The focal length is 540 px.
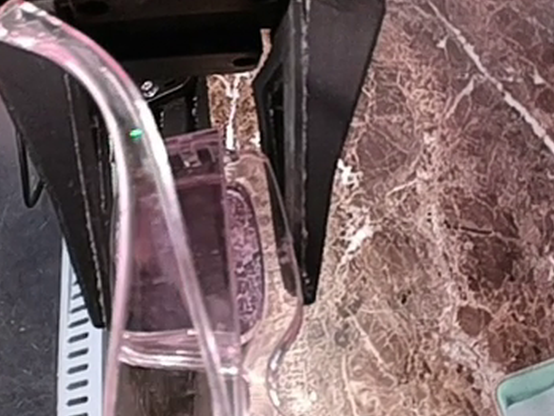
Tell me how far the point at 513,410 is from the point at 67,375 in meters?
0.266

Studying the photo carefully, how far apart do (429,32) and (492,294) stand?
7.66 inches

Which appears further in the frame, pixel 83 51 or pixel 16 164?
pixel 16 164

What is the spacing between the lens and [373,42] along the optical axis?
0.399 ft

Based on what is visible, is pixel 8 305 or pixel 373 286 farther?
pixel 8 305

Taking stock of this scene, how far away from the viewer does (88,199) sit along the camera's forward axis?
4.54 inches

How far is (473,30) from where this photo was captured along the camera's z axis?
1.132 ft

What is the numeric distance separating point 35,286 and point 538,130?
0.357 metres

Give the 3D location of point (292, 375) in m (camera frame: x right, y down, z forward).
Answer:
(0.009, 0.086, 0.272)

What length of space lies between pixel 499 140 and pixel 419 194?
0.058 meters

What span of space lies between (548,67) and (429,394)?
0.213 metres

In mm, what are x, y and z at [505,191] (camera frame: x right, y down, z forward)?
(124, -11, 280)

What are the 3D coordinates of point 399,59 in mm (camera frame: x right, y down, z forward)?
(83, -101, 356)

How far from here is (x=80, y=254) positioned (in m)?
0.118

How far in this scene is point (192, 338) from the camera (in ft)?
0.355

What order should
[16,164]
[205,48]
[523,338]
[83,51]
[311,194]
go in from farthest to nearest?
[16,164] > [523,338] > [205,48] > [311,194] > [83,51]

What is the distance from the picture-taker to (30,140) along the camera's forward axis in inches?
4.40

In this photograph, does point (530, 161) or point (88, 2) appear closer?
point (88, 2)

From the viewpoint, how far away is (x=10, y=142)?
0.493m

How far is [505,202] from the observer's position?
276mm

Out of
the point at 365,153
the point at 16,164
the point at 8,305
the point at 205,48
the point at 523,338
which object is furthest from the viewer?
the point at 16,164

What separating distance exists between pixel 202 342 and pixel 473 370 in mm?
178

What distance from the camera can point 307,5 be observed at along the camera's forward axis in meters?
0.117
